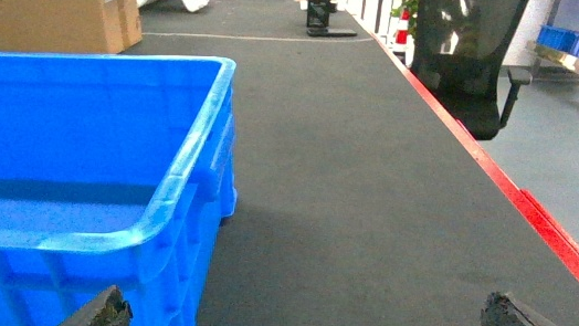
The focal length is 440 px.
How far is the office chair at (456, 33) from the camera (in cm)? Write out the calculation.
Real span ≈ 41.3 cm
Endpoints: (416, 27), (509, 42)
Span in pixels = √((509 − 416)² + (42 − 27)²) = 94 px
Depth = focal length × real span / span in pixels = 440 × 41.3 / 94 = 193.3 cm
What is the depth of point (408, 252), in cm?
47.7
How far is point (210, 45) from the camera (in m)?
1.304
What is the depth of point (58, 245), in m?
0.197
